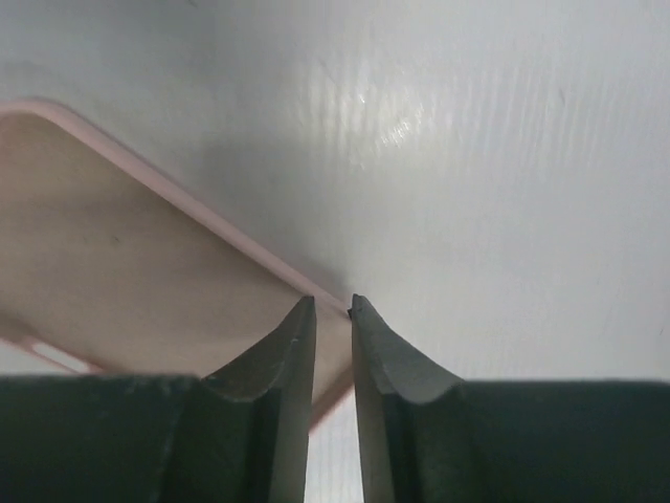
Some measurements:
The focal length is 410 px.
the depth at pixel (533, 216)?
168 millimetres
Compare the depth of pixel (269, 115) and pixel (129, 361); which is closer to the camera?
Pixel (269, 115)
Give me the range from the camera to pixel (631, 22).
146 millimetres
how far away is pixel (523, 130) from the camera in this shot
153 millimetres
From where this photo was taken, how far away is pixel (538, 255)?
175 millimetres
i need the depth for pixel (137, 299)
146 millimetres
